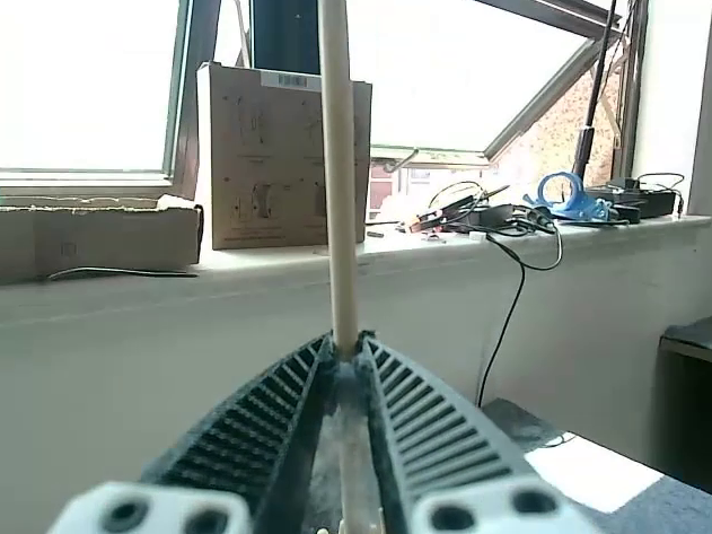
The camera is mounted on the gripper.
So which is further, the spot at pixel [173, 92] or the spot at pixel [93, 329]? spot at pixel [173, 92]
how much further is the spot at pixel [525, 233] than the spot at pixel [339, 140] from the cam
(in centimeters) Digits only. 62.3
Roughly how far is the spot at pixel [525, 233] from the spot at pixel [339, 140] in the actual scene, in centimeters? Digits only. 67.1
The spot at pixel [645, 425] or the spot at pixel [31, 95]: which one is nearer the camera? spot at pixel [31, 95]
Range to the spot at pixel [35, 42], in centimeters? Digits only. 64.3
